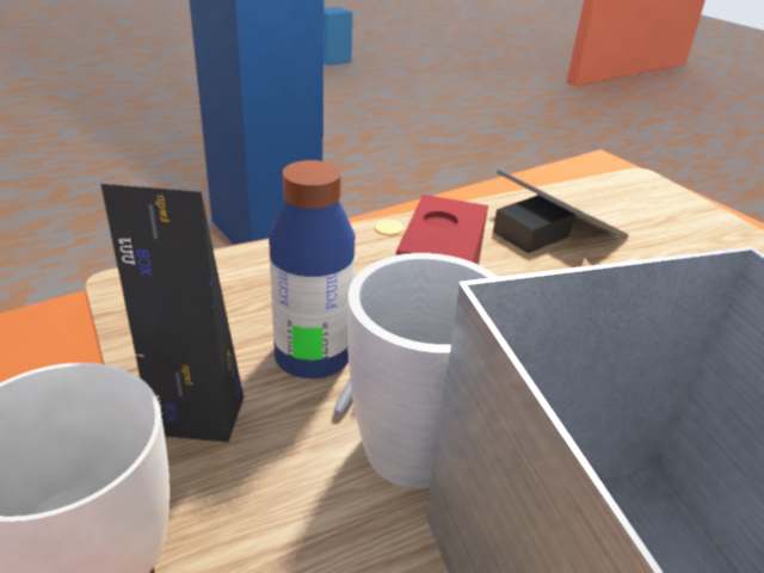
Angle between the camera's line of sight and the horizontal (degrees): 34
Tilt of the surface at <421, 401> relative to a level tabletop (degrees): 87
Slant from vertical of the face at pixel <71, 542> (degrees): 1
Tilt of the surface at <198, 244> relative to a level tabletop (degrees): 90
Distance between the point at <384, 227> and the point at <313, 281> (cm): 20.0
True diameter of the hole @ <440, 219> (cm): 2.5
